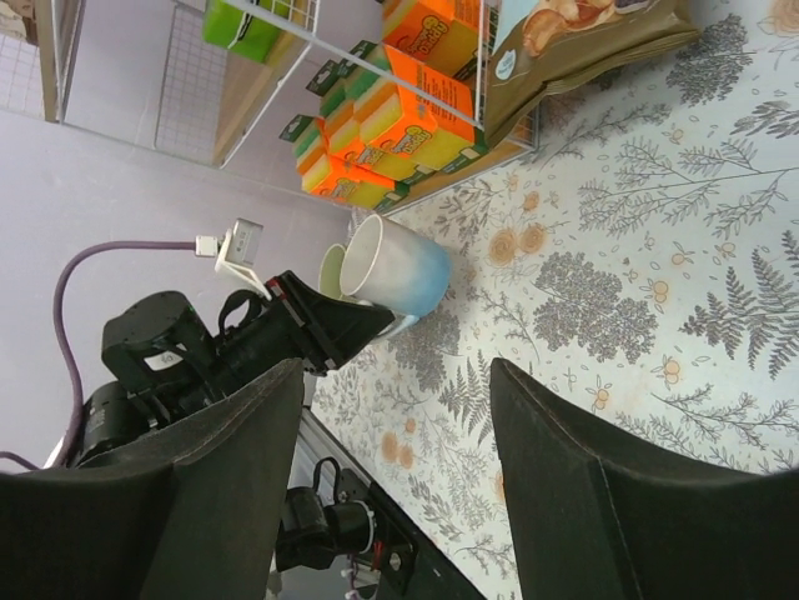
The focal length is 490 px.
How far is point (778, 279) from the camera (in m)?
0.30
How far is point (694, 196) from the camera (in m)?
0.35
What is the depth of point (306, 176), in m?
0.63
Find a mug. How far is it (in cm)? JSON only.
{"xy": [395, 269], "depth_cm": 46.5}
